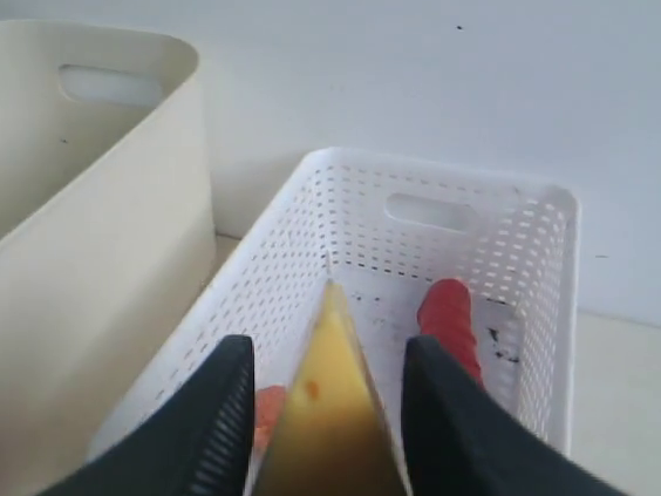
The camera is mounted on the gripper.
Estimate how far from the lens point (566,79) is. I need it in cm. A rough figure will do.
27
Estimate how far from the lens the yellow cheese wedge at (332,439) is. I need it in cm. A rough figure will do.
9
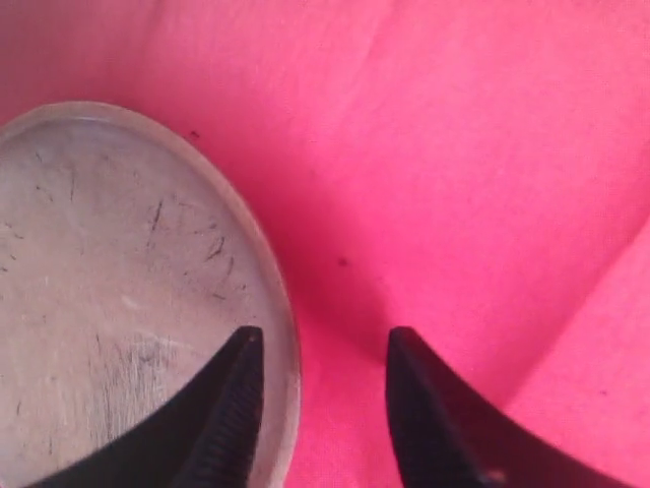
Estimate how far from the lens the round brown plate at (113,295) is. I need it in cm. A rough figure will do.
16
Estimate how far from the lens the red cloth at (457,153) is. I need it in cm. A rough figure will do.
12
